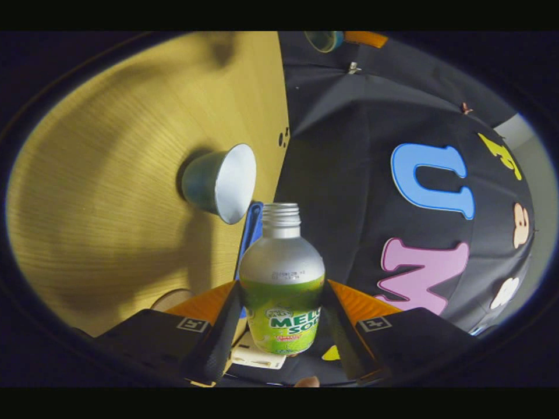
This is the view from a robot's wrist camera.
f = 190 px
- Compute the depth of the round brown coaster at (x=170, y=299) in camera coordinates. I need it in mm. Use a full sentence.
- The camera depth at the round brown coaster at (x=170, y=299) is 133 millimetres.
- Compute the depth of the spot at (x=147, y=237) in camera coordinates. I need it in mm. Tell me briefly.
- The camera depth at the spot at (x=147, y=237) is 109 millimetres.
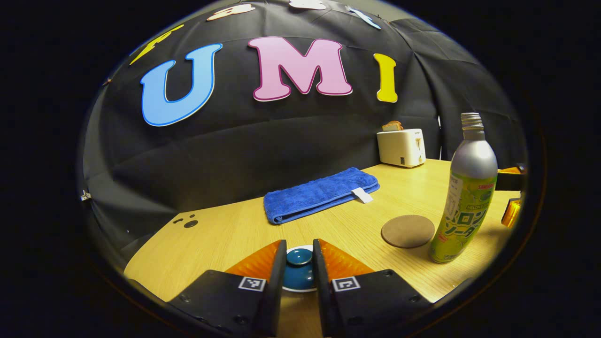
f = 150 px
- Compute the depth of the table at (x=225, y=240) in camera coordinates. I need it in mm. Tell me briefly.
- The camera depth at the table at (x=225, y=240) is 255 millimetres.
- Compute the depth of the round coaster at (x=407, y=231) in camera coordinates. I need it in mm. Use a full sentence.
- The camera depth at the round coaster at (x=407, y=231) is 183 millimetres.
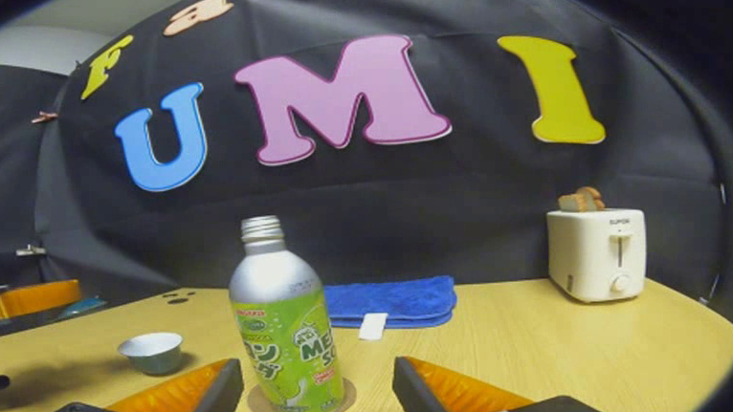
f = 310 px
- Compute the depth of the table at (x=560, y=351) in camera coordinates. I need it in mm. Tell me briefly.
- The camera depth at the table at (x=560, y=351) is 248 millimetres.
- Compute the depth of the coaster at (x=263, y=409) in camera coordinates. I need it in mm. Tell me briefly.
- The camera depth at the coaster at (x=263, y=409) is 212 millimetres.
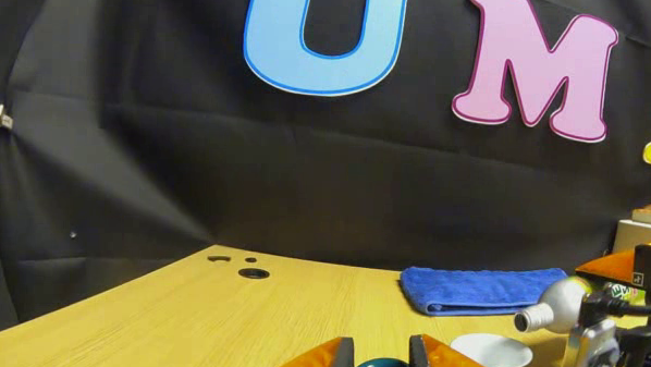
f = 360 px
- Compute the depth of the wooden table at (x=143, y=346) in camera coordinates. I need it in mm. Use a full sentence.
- The camera depth at the wooden table at (x=143, y=346) is 258 millimetres.
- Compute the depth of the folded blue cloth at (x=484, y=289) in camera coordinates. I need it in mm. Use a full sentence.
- The camera depth at the folded blue cloth at (x=484, y=289) is 475 millimetres.
